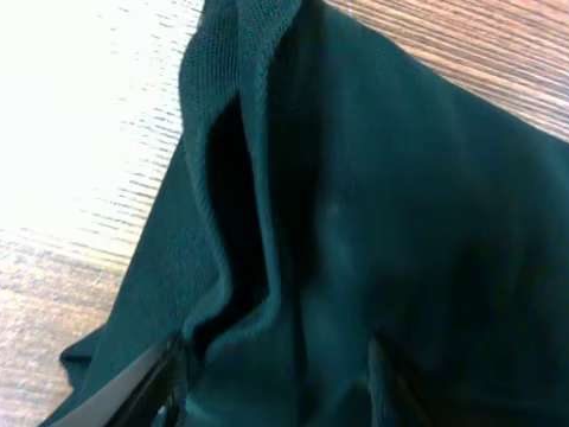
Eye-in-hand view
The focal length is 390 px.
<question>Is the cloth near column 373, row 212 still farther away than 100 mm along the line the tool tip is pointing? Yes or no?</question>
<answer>No.</answer>
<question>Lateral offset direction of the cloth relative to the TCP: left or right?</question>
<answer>It's right for the cloth.</answer>
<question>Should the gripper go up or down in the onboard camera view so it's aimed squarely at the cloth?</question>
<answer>Direction: up.</answer>
